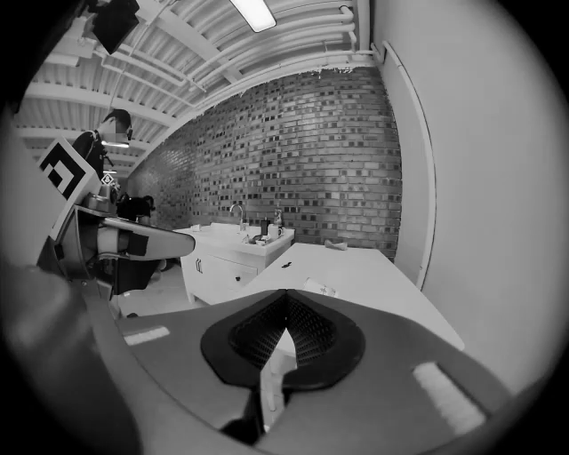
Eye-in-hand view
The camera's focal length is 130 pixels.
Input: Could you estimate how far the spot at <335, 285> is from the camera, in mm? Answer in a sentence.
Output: The camera sees the spot at <335, 285> at a depth of 420mm.
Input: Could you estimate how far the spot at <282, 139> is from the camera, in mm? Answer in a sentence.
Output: In this image, the depth of the spot at <282, 139> is roughly 1093mm.
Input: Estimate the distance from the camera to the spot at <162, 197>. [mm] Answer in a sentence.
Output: The image puts the spot at <162, 197> at a depth of 2021mm.
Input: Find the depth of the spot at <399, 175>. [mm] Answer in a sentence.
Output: Measured from the camera, the spot at <399, 175> is 795mm away.
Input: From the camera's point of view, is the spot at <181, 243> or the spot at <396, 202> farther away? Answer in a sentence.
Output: Between the spot at <181, 243> and the spot at <396, 202>, the one that lies farther from the camera is the spot at <396, 202>.
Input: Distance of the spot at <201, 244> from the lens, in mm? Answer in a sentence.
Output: By my estimate, the spot at <201, 244> is 927mm from the camera.
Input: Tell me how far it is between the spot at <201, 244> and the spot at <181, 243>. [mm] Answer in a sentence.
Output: Between the spot at <201, 244> and the spot at <181, 243>, the distance is 981mm.
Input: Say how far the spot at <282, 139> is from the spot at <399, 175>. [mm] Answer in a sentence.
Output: The distance from the spot at <282, 139> to the spot at <399, 175> is 1017mm.
